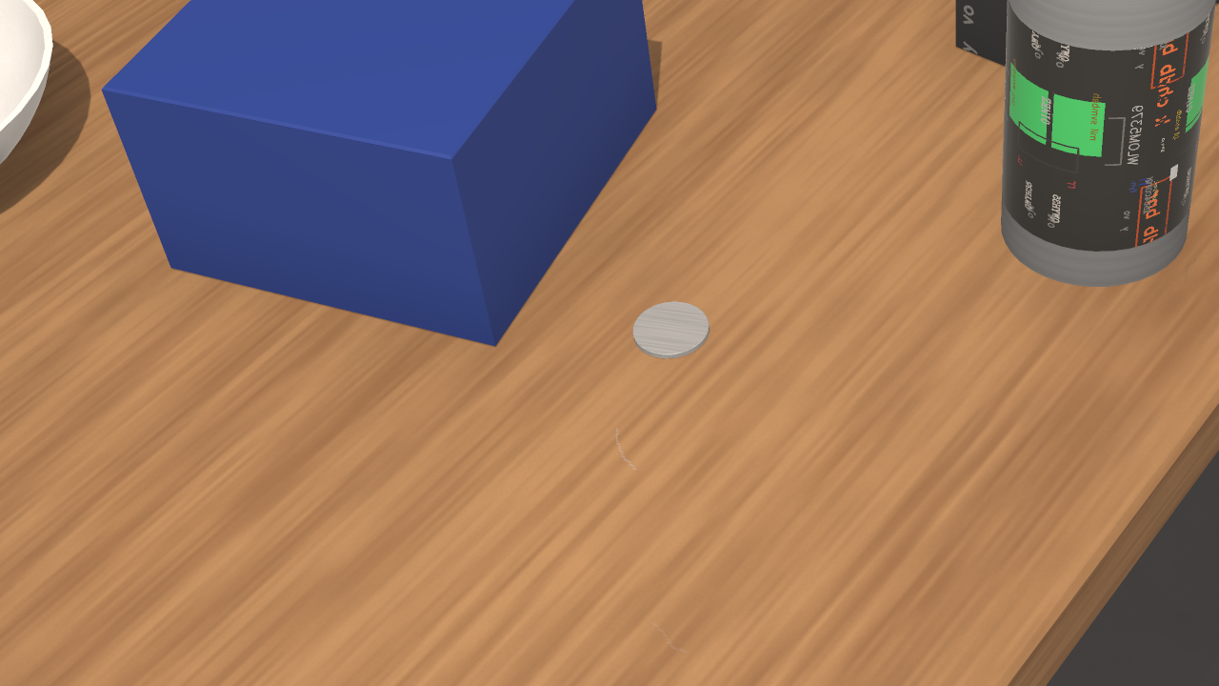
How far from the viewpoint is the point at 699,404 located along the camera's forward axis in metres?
0.561

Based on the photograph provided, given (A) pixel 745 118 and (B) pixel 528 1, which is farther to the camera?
(A) pixel 745 118

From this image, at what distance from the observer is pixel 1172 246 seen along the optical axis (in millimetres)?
575

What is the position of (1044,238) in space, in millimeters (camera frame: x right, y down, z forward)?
(136, -33, 572)

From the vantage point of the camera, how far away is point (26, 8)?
2.305 ft

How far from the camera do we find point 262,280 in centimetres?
62.0

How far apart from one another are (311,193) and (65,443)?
0.112 m

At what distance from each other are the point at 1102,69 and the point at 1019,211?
0.224 ft

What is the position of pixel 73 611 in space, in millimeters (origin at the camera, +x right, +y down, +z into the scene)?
(-156, 78, 533)

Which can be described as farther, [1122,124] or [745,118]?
[745,118]

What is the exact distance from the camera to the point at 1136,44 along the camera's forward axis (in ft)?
1.679

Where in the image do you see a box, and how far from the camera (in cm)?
(383, 146), 54.6 cm

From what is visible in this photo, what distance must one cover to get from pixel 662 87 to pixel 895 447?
20.0 centimetres

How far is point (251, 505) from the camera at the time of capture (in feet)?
1.818

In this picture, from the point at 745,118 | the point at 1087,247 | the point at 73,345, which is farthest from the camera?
the point at 745,118

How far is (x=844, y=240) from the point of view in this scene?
0.606 metres

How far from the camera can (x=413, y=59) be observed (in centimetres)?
57.4

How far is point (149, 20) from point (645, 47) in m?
0.232
